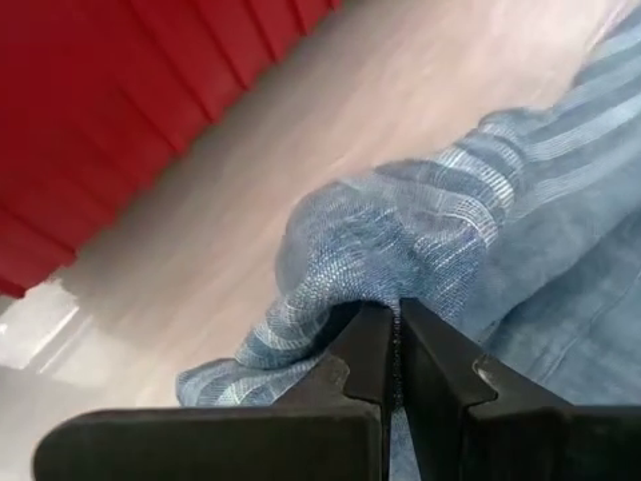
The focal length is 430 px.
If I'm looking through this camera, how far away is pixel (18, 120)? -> 21.3 cm
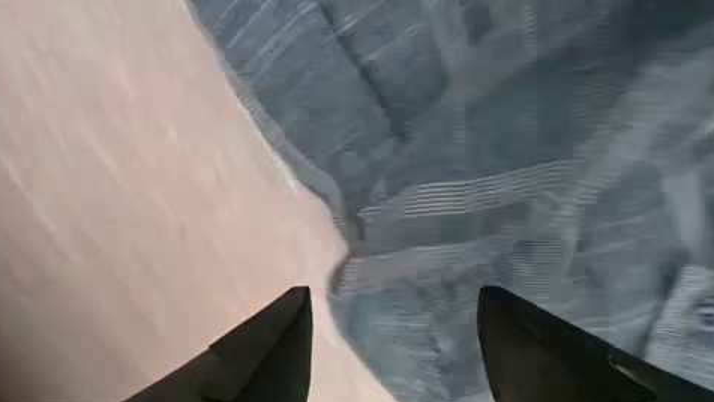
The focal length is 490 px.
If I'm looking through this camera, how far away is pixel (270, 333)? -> 7.9 cm
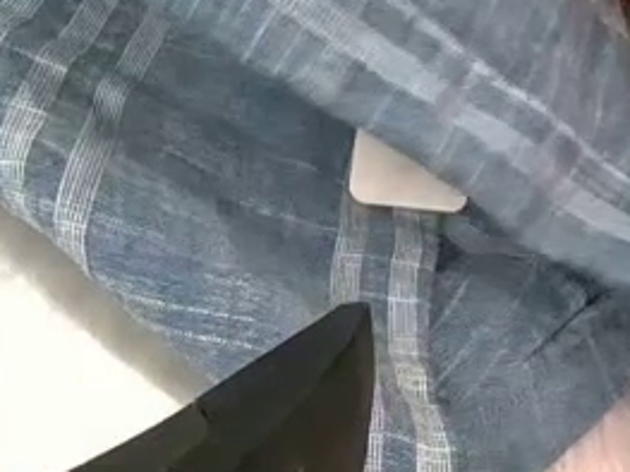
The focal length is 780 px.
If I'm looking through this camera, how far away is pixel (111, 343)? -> 20.5 cm
